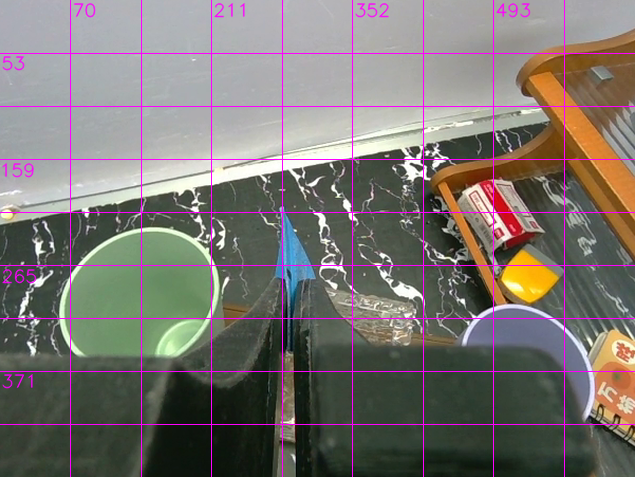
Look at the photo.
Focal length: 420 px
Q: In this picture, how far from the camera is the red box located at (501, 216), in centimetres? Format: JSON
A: {"answer_cm": 40.9}
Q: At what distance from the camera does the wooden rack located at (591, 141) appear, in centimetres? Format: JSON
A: {"answer_cm": 30.0}
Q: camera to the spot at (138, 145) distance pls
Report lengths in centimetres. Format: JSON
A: {"answer_cm": 43.7}
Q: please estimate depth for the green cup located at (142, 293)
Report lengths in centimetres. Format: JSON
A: {"answer_cm": 28.8}
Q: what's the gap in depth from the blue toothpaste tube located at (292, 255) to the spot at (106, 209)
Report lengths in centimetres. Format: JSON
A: {"answer_cm": 30.1}
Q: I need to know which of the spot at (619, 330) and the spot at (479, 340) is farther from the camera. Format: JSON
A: {"answer": "spot at (619, 330)"}
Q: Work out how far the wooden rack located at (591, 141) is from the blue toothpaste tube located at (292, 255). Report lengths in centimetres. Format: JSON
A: {"answer_cm": 27.3}
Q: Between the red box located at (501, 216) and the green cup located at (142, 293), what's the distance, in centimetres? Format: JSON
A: {"answer_cm": 33.2}
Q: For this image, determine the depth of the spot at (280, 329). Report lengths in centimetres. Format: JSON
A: {"answer_cm": 11.3}
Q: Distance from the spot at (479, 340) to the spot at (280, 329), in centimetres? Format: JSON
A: {"answer_cm": 20.4}
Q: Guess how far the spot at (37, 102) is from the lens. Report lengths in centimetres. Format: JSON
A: {"answer_cm": 36.8}
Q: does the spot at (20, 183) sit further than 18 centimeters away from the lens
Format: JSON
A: {"answer": true}
